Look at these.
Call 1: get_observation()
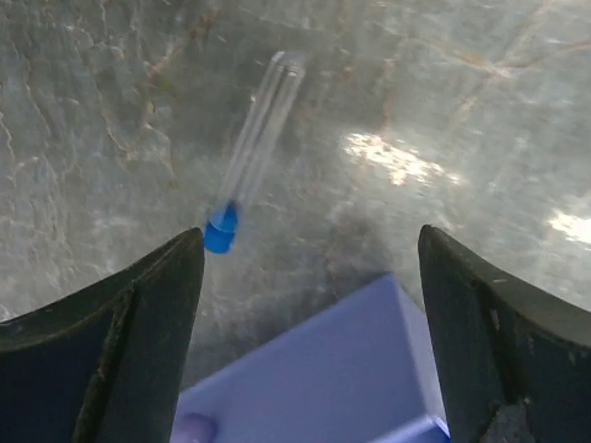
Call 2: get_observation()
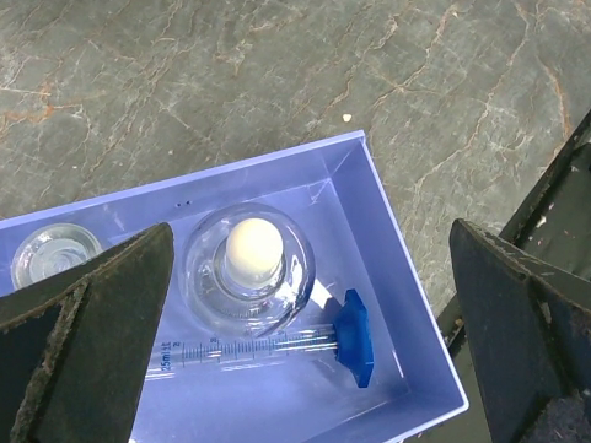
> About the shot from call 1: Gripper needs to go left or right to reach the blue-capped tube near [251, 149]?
Left
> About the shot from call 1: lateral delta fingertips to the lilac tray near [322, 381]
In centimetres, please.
Right by 0.4 cm
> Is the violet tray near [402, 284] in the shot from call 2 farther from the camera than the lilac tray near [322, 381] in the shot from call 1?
Yes
